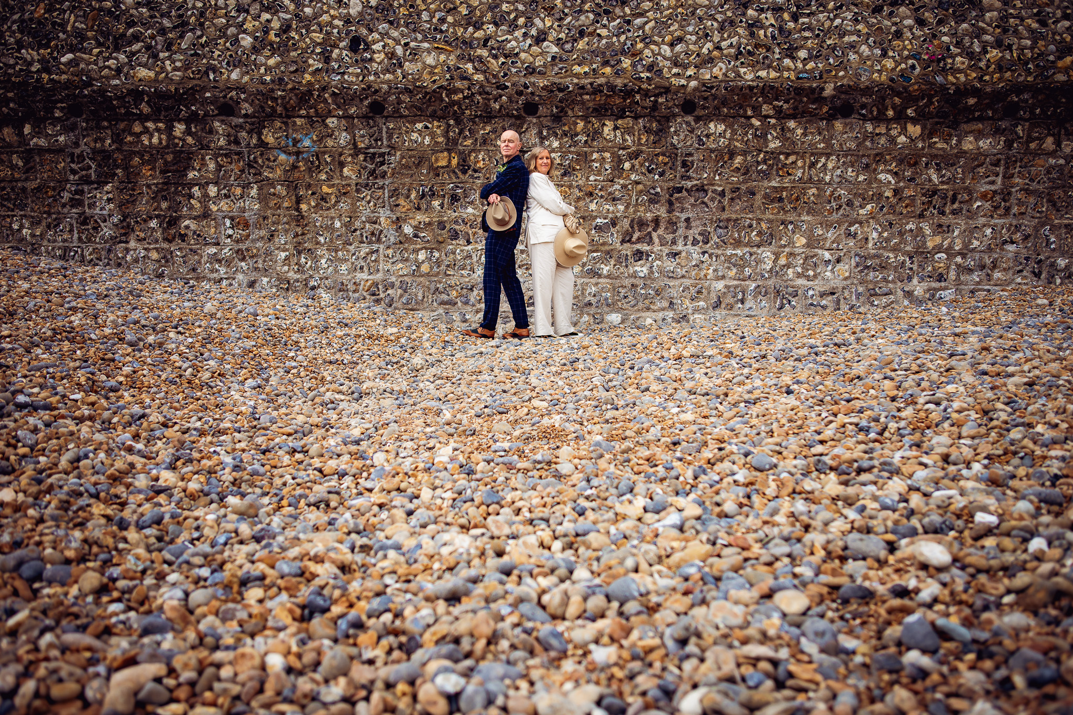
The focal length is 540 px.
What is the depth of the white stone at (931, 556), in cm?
161.9
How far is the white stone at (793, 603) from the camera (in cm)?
152.6
